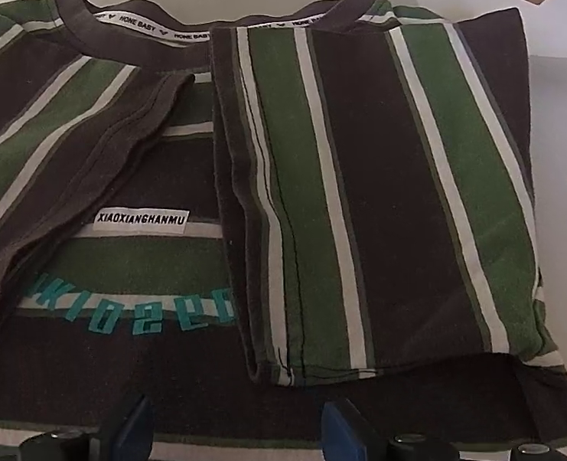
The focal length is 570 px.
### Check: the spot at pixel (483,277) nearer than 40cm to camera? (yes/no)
Yes.

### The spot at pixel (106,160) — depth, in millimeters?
235mm from the camera.

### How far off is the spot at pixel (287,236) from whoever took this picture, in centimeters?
Around 21.7cm.

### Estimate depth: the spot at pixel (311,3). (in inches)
Its depth is about 12.2in.

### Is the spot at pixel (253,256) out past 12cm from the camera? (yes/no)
Yes.

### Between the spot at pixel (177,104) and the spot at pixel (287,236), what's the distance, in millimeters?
Best guess: 84mm.

